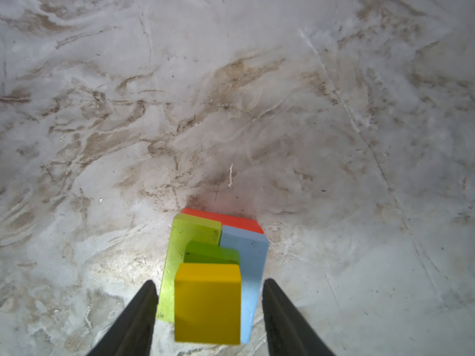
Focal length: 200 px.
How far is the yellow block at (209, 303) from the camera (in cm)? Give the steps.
Real size ≈ 2.9 cm
Edge pixels: (174, 302), (240, 304)
Size in pixels = sqrt((240 - 174)^2 + (304 - 302)^2) = 66 px
Depth = focal length * real size / size in pixels = 200 * 2.9 / 66 = 8.8 cm
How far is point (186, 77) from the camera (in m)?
0.16
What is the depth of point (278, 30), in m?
0.16
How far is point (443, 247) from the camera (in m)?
0.15
